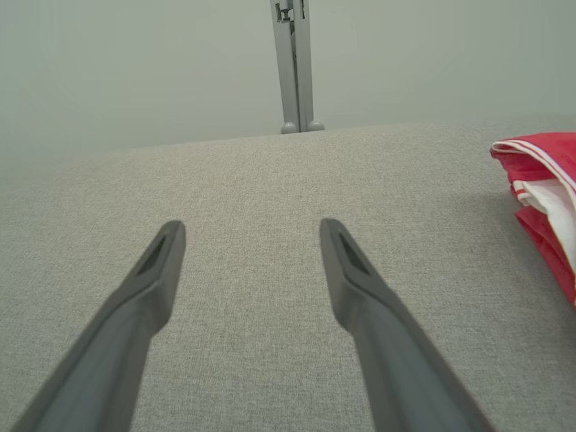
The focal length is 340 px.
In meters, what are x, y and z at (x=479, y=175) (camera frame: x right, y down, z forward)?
(0.188, -0.041, 0.364)

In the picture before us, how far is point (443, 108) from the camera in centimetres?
80.6

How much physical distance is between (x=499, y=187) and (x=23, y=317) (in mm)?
450

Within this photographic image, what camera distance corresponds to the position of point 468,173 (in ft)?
1.205

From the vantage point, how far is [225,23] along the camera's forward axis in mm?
713

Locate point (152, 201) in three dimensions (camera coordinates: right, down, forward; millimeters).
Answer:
(-157, -17, 378)

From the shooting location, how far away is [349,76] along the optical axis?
0.777m

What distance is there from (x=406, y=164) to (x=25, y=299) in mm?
406

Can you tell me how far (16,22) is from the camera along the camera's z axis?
688 mm

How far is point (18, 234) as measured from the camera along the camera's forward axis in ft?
1.169

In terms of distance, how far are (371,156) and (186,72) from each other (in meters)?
0.565

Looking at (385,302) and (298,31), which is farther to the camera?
(298,31)

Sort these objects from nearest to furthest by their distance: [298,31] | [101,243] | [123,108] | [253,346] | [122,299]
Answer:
[122,299]
[253,346]
[101,243]
[298,31]
[123,108]

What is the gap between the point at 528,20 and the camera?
2.259 feet

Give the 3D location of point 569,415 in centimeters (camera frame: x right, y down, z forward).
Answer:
(15.3, 10.8, 20.3)

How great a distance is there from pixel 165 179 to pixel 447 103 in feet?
2.190

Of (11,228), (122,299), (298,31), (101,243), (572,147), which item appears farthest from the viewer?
(298,31)

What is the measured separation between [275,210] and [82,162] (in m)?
0.369

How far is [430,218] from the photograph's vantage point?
318 mm

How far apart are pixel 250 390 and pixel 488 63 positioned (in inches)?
31.63

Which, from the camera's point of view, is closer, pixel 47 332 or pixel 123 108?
pixel 47 332

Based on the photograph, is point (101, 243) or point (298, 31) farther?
point (298, 31)

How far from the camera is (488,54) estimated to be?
28.76 inches
